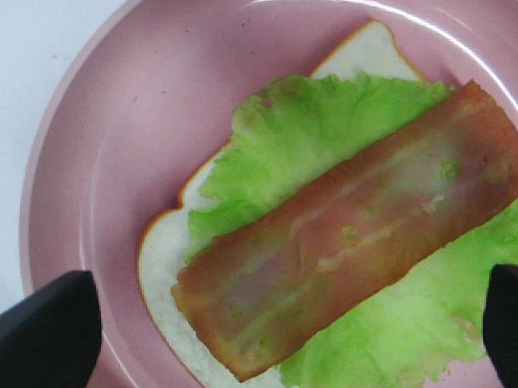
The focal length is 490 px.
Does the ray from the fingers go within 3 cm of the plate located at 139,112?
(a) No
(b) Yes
(a)
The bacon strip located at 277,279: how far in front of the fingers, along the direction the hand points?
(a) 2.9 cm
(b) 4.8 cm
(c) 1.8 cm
(a)
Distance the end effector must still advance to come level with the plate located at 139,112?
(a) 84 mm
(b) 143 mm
(a)
